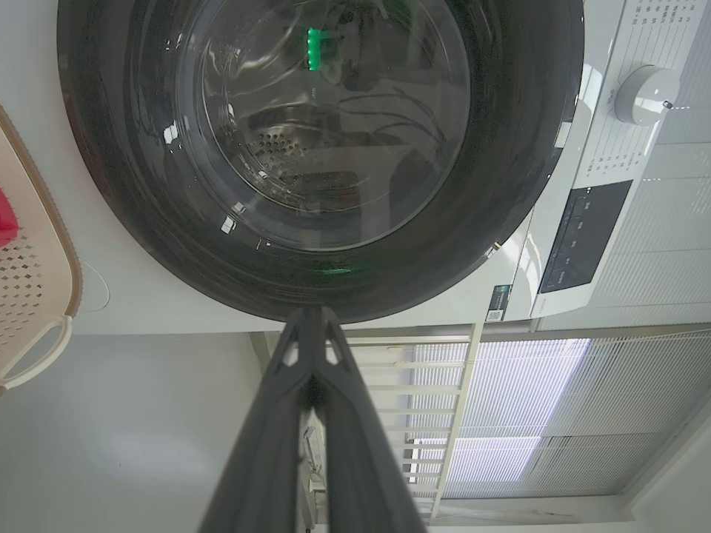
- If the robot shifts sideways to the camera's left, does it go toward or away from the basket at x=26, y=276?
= toward
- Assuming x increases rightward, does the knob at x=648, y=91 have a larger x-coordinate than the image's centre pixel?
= yes
